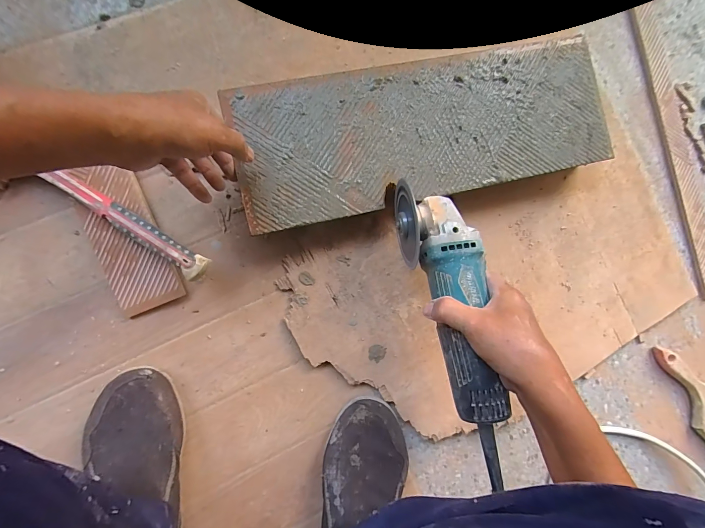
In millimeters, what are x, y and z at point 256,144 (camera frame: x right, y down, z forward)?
(-113, -141, 394)

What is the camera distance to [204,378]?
436 mm

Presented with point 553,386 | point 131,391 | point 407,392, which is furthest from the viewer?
point 407,392

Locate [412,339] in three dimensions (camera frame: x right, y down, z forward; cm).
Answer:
(8.4, 10.5, 46.5)

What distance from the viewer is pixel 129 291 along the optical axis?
412 millimetres

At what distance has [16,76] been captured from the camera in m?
0.405

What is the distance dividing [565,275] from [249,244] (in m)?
0.461

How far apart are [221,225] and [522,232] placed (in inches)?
16.77

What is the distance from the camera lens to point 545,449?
1.003 ft

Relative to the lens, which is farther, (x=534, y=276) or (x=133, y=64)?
(x=534, y=276)

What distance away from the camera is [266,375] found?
1.469ft

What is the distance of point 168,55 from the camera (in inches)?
16.61

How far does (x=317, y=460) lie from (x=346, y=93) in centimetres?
48.1

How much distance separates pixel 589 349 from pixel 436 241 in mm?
340

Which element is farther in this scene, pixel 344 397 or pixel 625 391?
pixel 625 391

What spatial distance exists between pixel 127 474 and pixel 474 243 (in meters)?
0.452

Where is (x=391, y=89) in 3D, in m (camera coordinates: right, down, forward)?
(0.048, -0.218, 0.418)

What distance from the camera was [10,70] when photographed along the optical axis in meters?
0.405

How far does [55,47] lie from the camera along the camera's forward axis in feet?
1.333

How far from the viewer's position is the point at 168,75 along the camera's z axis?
42.1cm

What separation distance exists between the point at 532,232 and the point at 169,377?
0.539 m

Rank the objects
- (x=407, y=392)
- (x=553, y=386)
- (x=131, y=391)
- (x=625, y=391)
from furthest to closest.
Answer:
(x=625, y=391) → (x=407, y=392) → (x=131, y=391) → (x=553, y=386)
